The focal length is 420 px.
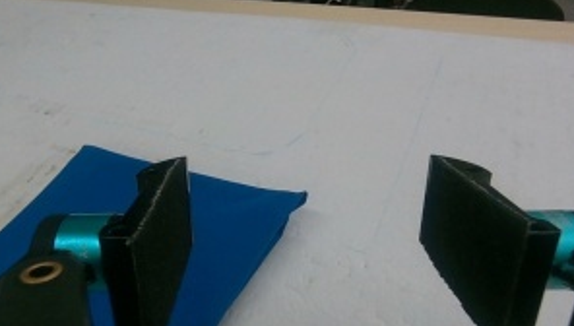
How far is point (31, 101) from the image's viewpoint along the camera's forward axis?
379 millimetres

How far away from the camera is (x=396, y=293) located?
20.3 centimetres

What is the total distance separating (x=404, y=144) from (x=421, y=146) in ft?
0.036

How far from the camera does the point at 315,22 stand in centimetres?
43.3

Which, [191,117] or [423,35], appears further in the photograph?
[423,35]

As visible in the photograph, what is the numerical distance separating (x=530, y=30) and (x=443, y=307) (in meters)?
0.287

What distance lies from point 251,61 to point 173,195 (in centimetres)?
31.3

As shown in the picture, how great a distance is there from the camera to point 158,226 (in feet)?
0.263

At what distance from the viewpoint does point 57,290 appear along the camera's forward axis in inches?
2.30

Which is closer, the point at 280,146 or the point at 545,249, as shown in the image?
the point at 545,249

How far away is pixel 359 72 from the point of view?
355 millimetres

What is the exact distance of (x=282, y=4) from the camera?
477mm

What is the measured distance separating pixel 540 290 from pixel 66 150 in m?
0.325

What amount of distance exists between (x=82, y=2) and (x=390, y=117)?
47.5cm

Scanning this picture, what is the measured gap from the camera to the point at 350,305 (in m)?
0.201

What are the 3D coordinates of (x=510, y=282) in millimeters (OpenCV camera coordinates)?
(39, 21, 74)

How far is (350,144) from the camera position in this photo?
0.947 feet

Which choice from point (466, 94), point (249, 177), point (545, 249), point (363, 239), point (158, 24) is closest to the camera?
point (545, 249)

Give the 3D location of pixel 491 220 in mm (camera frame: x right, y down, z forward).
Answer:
(38, 11, 80)

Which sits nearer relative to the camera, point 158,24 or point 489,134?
point 489,134

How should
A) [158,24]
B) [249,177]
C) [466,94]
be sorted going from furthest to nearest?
[158,24], [466,94], [249,177]

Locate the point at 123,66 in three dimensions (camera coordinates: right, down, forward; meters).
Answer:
(-0.160, -0.094, 0.410)

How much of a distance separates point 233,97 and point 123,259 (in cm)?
28.5
